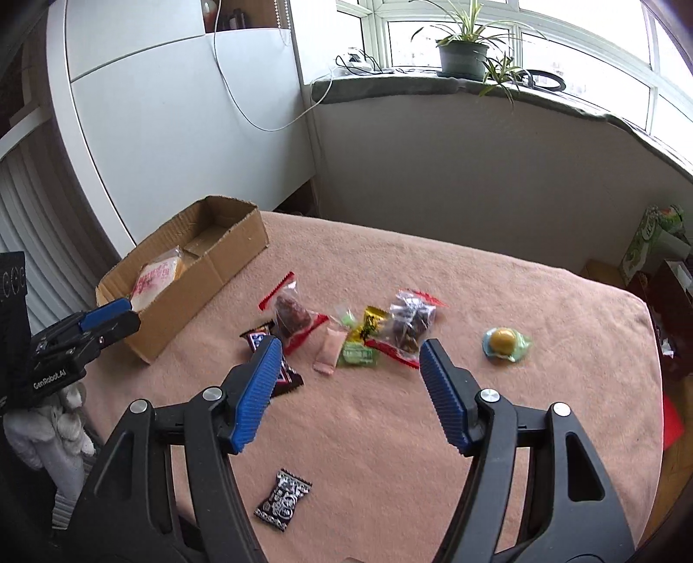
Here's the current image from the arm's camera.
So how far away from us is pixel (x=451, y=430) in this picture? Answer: About 6.9 cm
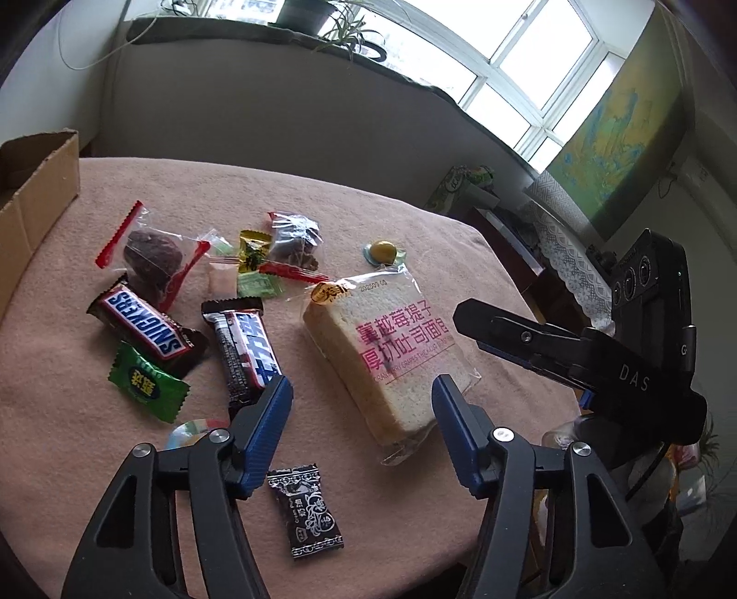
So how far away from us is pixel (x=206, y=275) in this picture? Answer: About 18.1 cm
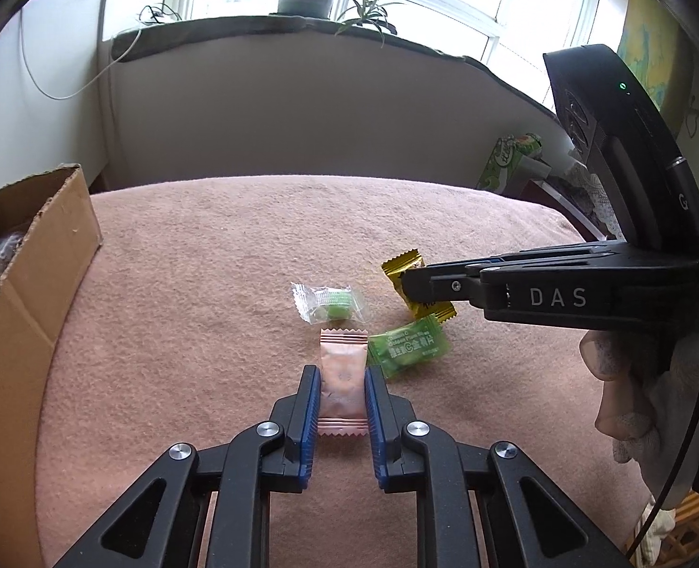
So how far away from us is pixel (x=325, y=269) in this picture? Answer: About 18.2 cm
